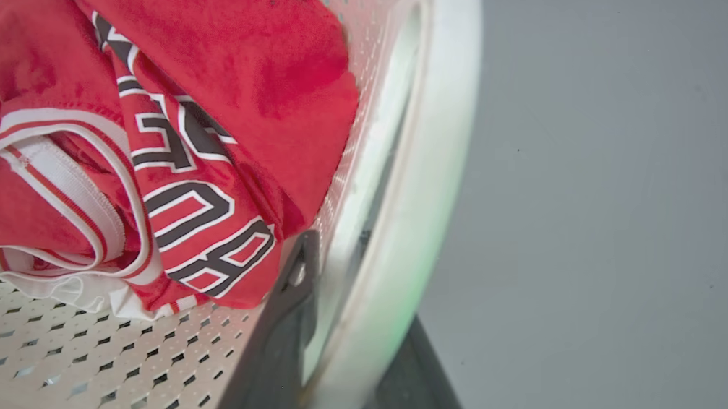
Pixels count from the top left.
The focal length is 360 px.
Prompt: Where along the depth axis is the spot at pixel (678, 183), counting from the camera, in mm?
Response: 339 millimetres

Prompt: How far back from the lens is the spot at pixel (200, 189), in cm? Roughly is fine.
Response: 18 centimetres

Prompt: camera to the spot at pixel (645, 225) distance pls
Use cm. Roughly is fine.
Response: 34 centimetres

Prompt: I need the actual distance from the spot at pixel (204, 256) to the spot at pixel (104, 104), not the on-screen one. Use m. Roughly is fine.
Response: 0.10 metres

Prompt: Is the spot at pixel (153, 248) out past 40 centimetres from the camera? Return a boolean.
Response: false

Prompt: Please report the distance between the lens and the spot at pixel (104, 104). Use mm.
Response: 183 millimetres

